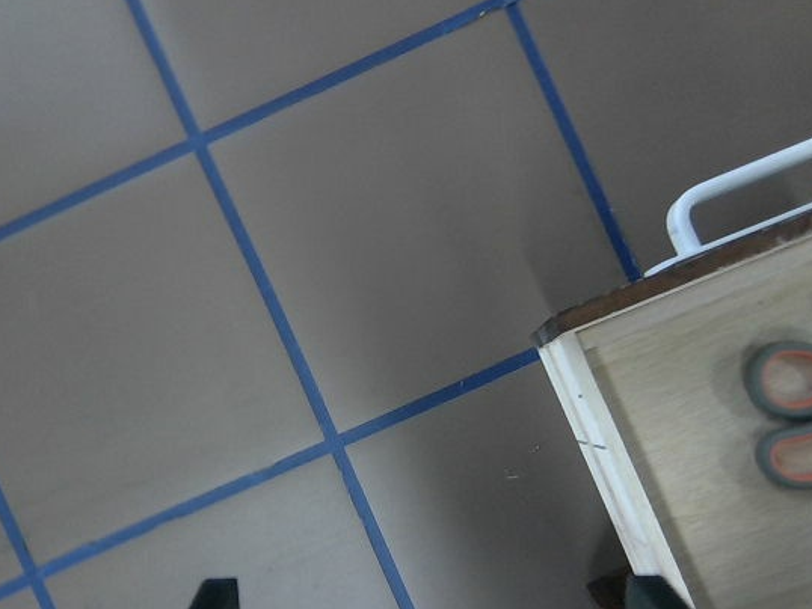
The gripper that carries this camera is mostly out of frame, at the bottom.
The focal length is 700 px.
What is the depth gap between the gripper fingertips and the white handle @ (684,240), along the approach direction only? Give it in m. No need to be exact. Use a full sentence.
Along where the gripper points, the separation between its tips and the white handle @ (684,240) is 0.20 m.
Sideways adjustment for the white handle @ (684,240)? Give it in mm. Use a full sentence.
In the left-right direction, the white handle @ (684,240) is displaced from the claw by 141 mm to the right.
